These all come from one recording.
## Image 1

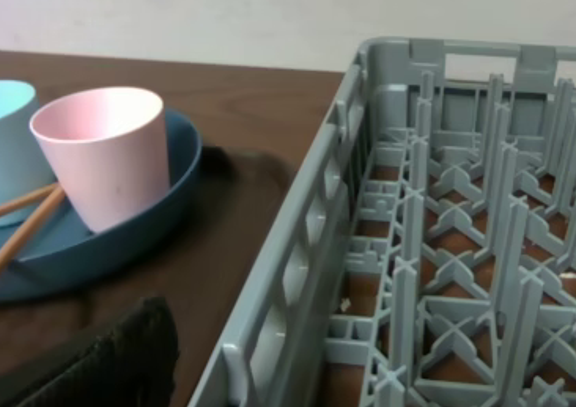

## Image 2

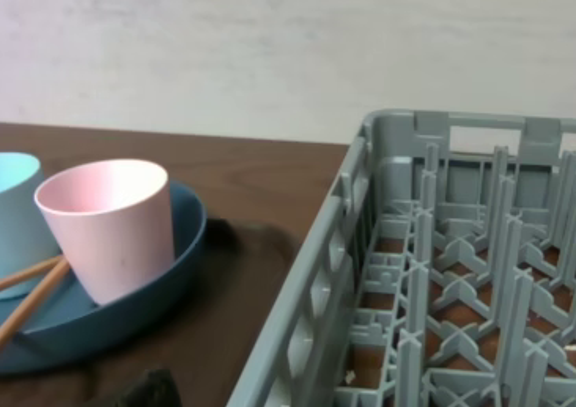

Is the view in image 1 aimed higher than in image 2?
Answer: no
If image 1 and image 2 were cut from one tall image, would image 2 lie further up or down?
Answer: up
